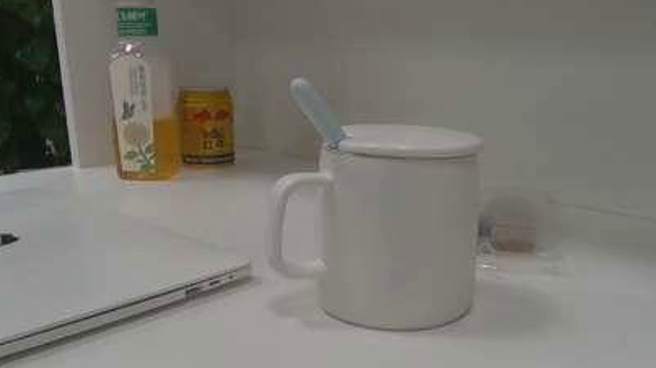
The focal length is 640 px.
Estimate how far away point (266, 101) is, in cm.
84.6
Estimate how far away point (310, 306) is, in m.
0.363
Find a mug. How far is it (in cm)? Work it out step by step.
Location: (394, 267)
Edge pixels: (270, 219), (475, 231)
Span in the image = sqrt((475 - 270)^2 + (231 - 219)^2) = 205 px
Real span: about 10.8 cm
Distance = focal length * real span / span in the image = 640 * 10.8 / 205 = 33.7 cm
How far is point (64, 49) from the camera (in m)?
0.704
